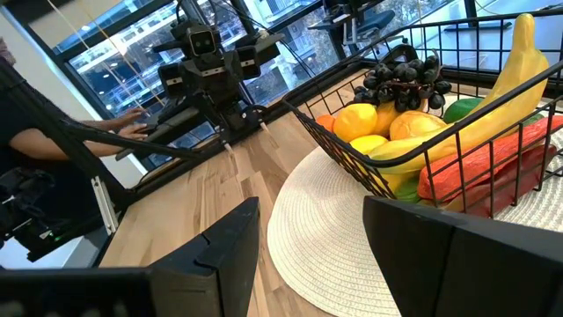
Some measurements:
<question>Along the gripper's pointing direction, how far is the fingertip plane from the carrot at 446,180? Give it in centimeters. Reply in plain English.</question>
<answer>Counting only the direction the gripper points, the carrot at 446,180 is ahead of the jaw tips by 12.7 centimeters.</answer>
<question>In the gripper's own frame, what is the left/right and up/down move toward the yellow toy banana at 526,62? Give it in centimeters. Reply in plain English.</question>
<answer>The alignment correction needed for the yellow toy banana at 526,62 in gripper coordinates is 18.8 centimeters to the right and 4.8 centimeters up.</answer>
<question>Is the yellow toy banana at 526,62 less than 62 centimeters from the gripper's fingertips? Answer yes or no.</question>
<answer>yes</answer>
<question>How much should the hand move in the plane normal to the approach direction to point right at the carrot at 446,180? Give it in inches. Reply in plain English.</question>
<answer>In the gripper's own frame, pointing the fingers straight at the carrot at 446,180 calls for a shift of 5.0 inches to the right and 1.8 inches down.</answer>
